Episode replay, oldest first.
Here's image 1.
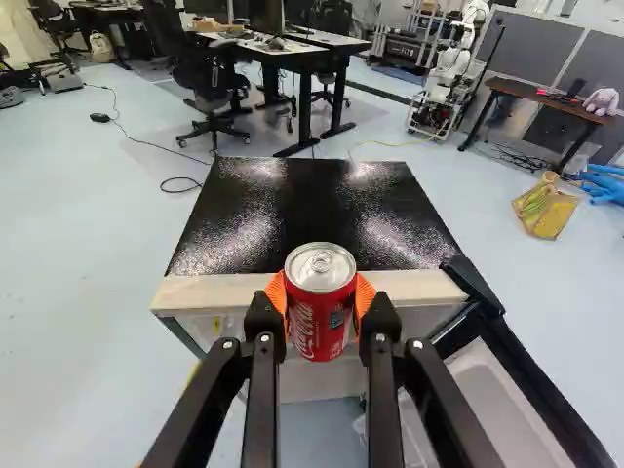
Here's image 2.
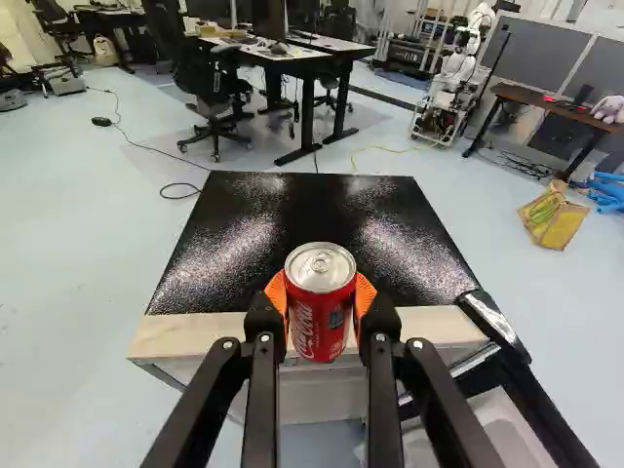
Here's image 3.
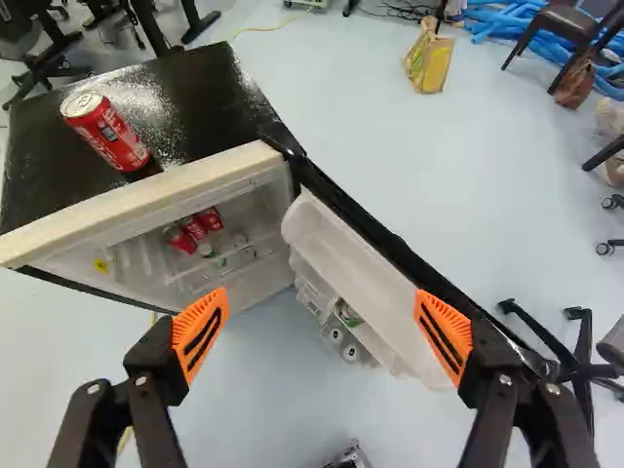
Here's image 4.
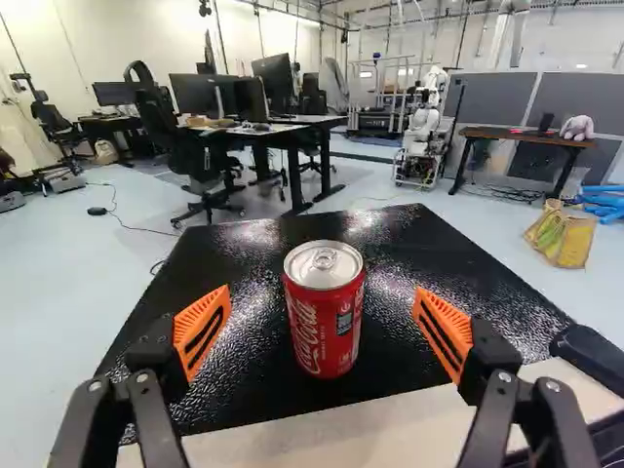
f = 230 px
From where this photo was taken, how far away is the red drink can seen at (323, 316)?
0.15 m
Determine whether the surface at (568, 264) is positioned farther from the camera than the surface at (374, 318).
yes
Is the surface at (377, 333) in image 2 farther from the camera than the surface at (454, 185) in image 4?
no
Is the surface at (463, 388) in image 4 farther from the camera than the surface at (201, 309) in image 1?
no
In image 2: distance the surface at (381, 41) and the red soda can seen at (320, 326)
5.97 m
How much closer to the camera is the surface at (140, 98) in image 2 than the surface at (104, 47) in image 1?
0.73 m
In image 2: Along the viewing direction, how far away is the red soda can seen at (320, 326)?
0.18 m
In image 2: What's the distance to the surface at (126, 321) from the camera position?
1.04 m
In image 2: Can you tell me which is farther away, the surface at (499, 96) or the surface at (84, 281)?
the surface at (499, 96)
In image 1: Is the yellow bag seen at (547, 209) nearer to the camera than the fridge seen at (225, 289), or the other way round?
the fridge
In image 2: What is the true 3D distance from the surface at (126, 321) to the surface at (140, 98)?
3.18 m
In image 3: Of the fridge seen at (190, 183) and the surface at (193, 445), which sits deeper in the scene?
the surface at (193, 445)
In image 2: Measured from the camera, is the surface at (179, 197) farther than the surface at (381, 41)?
no
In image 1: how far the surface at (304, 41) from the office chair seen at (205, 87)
0.83 m
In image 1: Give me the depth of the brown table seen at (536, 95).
2.06 m
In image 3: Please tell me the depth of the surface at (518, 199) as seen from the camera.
1.39 m
